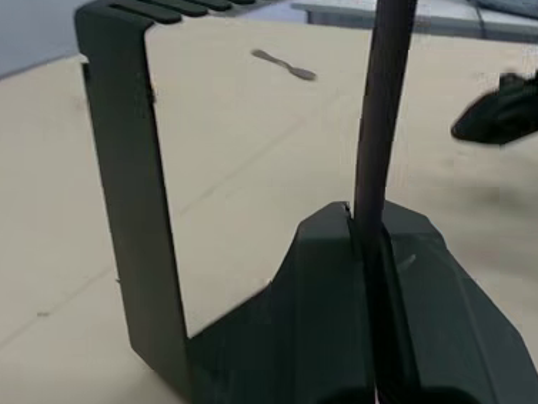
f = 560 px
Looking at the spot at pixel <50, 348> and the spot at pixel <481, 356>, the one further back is the spot at pixel <50, 348>.
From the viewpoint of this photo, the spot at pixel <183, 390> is 24.4 centimetres away.
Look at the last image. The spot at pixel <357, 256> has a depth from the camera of 7.3 centimetres.
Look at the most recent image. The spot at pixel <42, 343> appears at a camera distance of 30.7 centimetres.
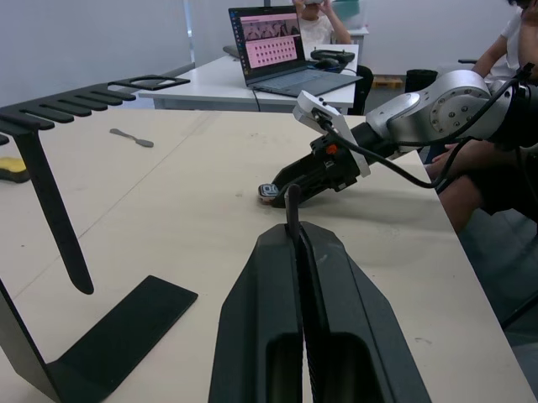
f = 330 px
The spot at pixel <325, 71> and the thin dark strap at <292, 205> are 113.6 centimetres apart.
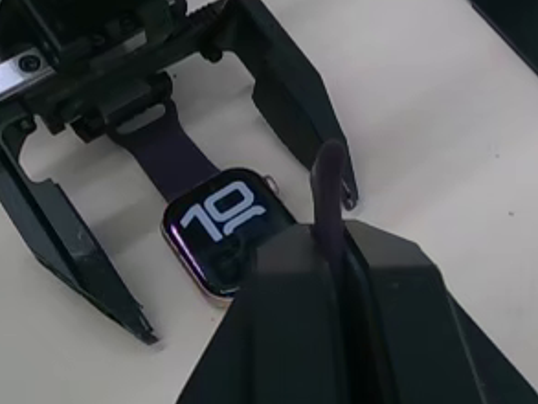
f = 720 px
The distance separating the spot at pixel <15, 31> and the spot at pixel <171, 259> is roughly 8.2 centimetres.
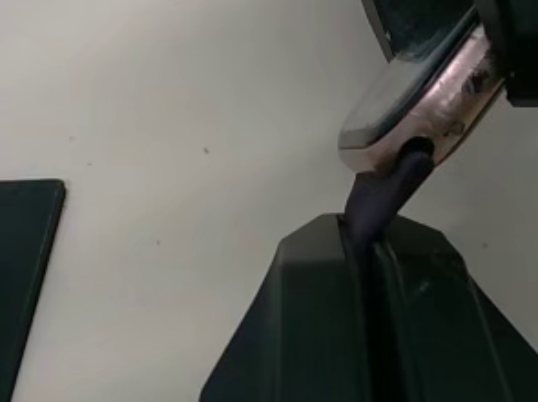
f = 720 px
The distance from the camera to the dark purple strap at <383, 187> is 8.6 centimetres.
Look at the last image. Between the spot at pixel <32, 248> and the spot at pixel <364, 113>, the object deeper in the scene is the spot at pixel <32, 248>.
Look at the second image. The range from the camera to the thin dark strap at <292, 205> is 9.7 centimetres.
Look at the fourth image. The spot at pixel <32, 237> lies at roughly 20.4 centimetres from the camera.
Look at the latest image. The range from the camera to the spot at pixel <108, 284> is 18.8 centimetres.
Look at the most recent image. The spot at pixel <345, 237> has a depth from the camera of 8.4 centimetres.
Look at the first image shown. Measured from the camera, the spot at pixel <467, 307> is 6.6 centimetres away.
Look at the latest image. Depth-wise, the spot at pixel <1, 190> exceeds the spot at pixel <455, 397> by 15.5 centimetres.
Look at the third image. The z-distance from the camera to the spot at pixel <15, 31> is 20.7 centimetres.
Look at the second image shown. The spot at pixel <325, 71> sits 112.3 centimetres from the camera.
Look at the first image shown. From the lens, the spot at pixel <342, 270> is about 7.0 centimetres away.
